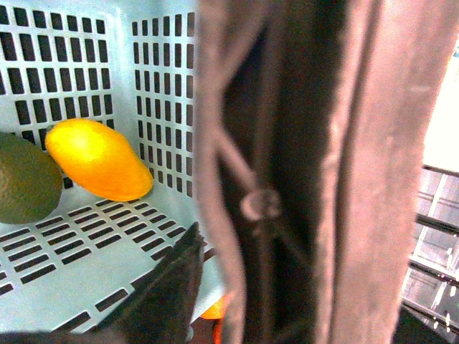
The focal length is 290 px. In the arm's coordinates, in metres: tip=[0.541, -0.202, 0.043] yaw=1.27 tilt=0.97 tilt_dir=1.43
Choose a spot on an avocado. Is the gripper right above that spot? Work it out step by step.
Avocado: pixel (31, 179)
Going straight down, the gripper lands at: (7, 137)
Error right in the picture ~ 0.002 m
Error up in the picture ~ -0.030 m
Picture right, in the arm's axes = (cos(yaw), sin(yaw)) = (cos(1.27), sin(1.27)) = (0.296, 0.955)
Picture up, in the arm's axes = (-sin(yaw), cos(yaw)) = (-0.955, 0.296)
Move = error right * picture right + error up * picture up = 0.002 * (0.296, 0.955) + (-0.030) * (-0.955, 0.296) = (0.029, -0.007) m
Target = tip + move = (0.541, -0.202) + (0.029, -0.007) = (0.570, -0.209) m
Length of the move = sqrt(0.029**2 + (-0.007)**2) = 0.030 m
Lined up (within 0.02 m)? 0.030 >= 0.02, so no
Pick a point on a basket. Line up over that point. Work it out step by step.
Basket: pixel (109, 62)
Going straight down, the gripper lands at: (7, 137)
Error right in the picture ~ 0.117 m
Error up in the picture ~ 0.051 m
Picture right, in the arm's axes = (cos(yaw), sin(yaw)) = (cos(1.27), sin(1.27)) = (0.296, 0.955)
Picture up, in the arm's axes = (-sin(yaw), cos(yaw)) = (-0.955, 0.296)
Move = error right * picture right + error up * picture up = 0.117 * (0.296, 0.955) + 0.051 * (-0.955, 0.296) = (-0.014, 0.127) m
Target = tip + move = (0.541, -0.202) + (-0.014, 0.127) = (0.527, -0.075) m
Length of the move = sqrt((-0.014)**2 + 0.127**2) = 0.128 m
Lined up before moving (within 0.02 m)? 0.128 >= 0.02, so no
